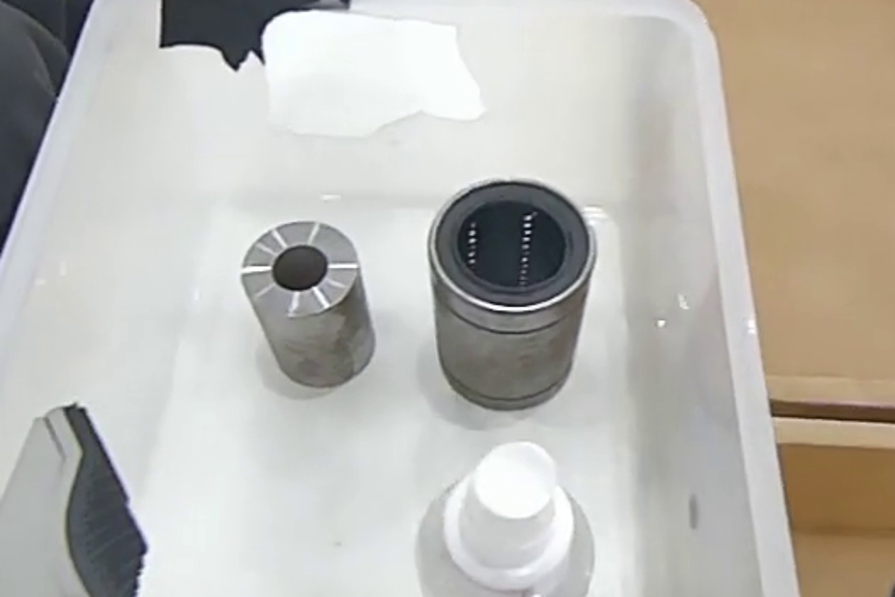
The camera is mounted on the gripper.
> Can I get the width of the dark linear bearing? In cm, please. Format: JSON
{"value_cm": 4.6}
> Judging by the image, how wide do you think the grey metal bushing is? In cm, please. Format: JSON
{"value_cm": 3.6}
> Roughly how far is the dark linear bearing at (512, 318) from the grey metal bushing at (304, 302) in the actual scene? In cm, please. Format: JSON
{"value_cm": 7.0}
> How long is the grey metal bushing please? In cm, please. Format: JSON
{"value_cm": 6.1}
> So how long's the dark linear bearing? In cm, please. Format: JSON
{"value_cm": 7.9}
